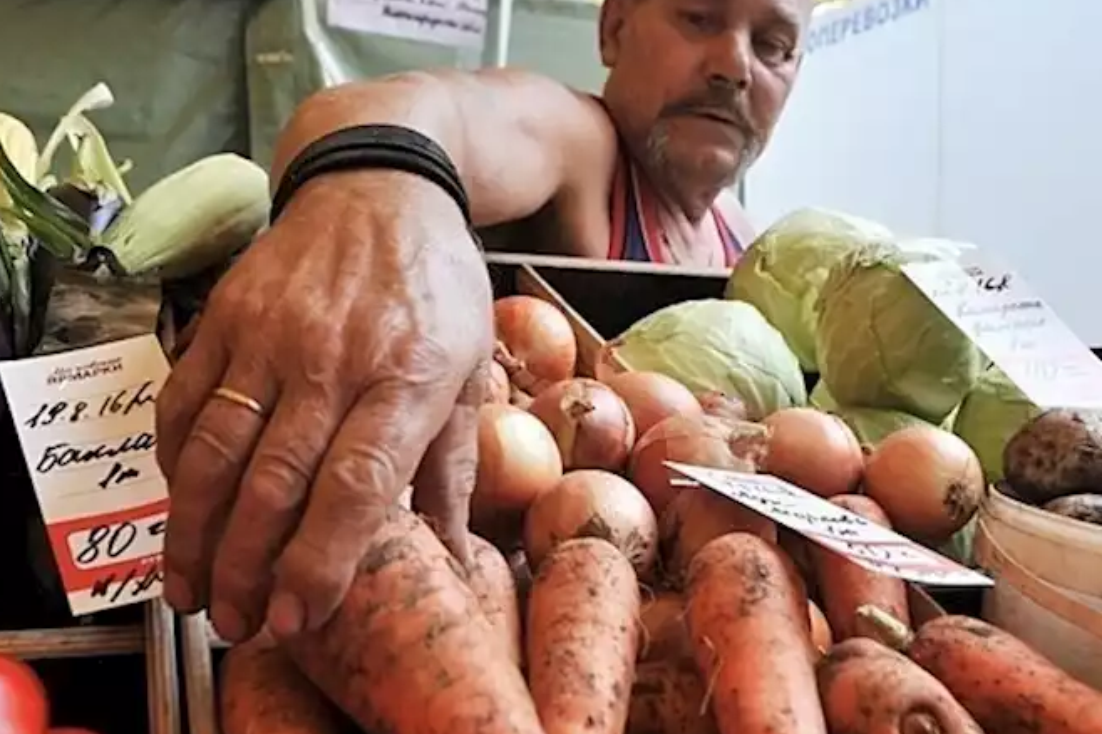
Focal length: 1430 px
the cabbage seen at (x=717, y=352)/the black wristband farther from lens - the cabbage
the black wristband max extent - 0.07 meters
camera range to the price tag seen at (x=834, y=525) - 0.63 meters
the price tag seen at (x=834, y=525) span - 0.15 meters
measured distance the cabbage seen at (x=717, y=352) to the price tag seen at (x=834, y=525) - 0.29 meters
